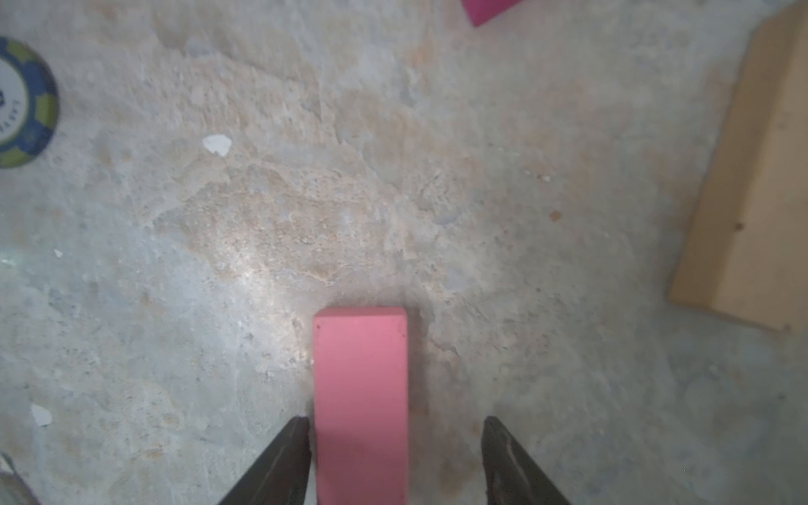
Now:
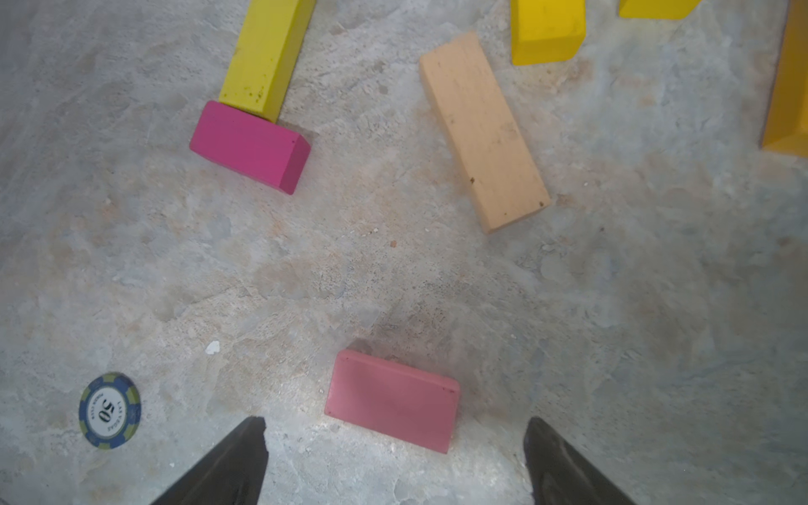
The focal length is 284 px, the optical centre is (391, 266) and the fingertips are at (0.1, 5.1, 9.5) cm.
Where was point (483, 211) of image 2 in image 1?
[719, 279]
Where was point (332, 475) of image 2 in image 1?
[280, 425]
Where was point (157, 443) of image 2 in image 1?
[50, 208]
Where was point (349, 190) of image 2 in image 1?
[553, 95]
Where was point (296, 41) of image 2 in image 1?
out of view
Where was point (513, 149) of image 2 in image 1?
out of view
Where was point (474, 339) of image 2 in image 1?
[559, 403]
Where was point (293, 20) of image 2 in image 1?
out of view
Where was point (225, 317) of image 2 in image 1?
[262, 117]
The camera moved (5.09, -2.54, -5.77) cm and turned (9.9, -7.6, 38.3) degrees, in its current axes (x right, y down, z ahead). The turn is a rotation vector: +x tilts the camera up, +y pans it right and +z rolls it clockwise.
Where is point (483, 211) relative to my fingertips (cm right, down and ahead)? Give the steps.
Same point in image 1: (719, 279)
Lens distortion: small
Corrected for the turn = (719, 279) rotated by (-9.9, 7.6, -38.3) degrees = (742, 84)
Parallax in x = 742 - 483 = 259 px
Pixels from centre = 742 - 391 = 351 px
Depth = (focal length * move right - pixels from centre * move ahead) / parallax = (284 * 5.09 - 351 * (-5.77)) / 259 = (1445.56 - (-2025.27)) / 259 = 3470.83 / 259 = 13.4 cm
Right of the camera: about 4.4 cm
Down from the camera: about -2.4 cm
From the fingertips = (right, down, depth) - fingertips = (4.4, -2.4, 13.4) - (0.1, 5.1, 9.5) = (4.3, -7.5, 3.9) cm
Between the fingers? no
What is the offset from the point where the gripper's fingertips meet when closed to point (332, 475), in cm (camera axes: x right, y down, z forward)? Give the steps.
Same point in image 1: (280, 425)
Lens distortion: small
Corrected for the turn = (280, 425) rotated by (-9.9, 7.6, -38.3) degrees = (458, 519)
Parallax in x = 458 - 332 = 126 px
Pixels from centre = 458 - 391 = 67 px
Depth = (focal length * move right - pixels from centre * move ahead) / parallax = (284 * 5.09 - 67 * (-5.77)) / 126 = (1445.56 - (-386.59)) / 126 = 1832.15 / 126 = 14.5 cm
Right of the camera: about -3.0 cm
Down from the camera: about 9.9 cm
From the fingertips = (right, down, depth) - fingertips = (-3.0, 9.9, 14.5) - (0.1, 5.1, 9.5) = (-3.1, 4.8, 5.0) cm
Between the fingers? no
